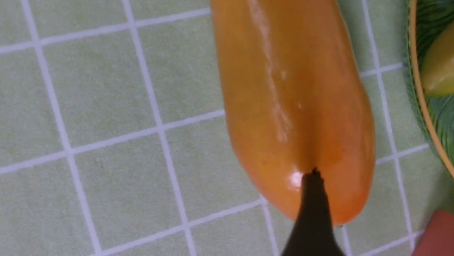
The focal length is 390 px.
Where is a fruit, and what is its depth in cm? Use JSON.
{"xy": [291, 88], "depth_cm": 13.7}
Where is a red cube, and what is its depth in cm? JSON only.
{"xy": [442, 234], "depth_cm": 21.2}
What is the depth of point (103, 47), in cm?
17.0
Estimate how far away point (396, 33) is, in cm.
21.8
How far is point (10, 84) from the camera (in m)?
0.160
